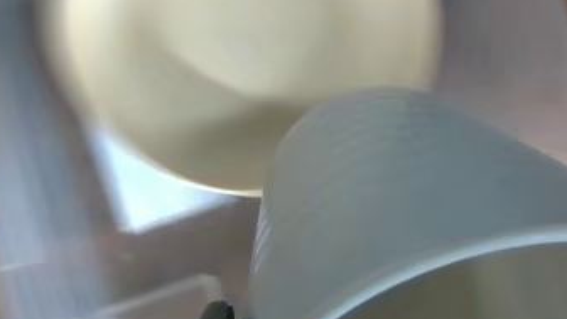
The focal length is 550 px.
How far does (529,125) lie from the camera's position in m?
0.417

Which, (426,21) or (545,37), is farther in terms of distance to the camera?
(545,37)

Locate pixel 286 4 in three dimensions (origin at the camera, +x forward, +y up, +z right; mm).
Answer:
(356, 102, 1)

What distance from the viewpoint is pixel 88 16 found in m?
0.306

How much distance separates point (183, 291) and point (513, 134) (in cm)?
26.4

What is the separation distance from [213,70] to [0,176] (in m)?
0.150

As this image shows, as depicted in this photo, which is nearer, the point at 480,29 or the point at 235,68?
the point at 235,68

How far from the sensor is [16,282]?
33.6cm

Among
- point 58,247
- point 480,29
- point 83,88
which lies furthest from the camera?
point 480,29

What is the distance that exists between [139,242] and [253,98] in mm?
120

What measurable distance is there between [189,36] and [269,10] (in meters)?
0.055

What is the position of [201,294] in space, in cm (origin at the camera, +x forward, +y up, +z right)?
(36.2, -8.9, -5.4)

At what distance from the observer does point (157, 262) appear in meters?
0.356

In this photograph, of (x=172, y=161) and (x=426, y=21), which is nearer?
(x=172, y=161)

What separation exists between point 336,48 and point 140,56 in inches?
4.97

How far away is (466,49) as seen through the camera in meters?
0.405

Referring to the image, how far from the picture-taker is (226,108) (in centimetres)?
35.5

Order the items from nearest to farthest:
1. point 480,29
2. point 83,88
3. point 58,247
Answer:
point 83,88, point 58,247, point 480,29

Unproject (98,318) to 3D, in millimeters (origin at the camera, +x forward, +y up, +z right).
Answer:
(348, -101, -118)

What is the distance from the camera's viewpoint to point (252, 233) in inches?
14.55

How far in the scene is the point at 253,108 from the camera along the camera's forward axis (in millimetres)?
351

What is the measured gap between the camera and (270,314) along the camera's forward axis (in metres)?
0.079

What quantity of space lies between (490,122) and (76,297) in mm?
312
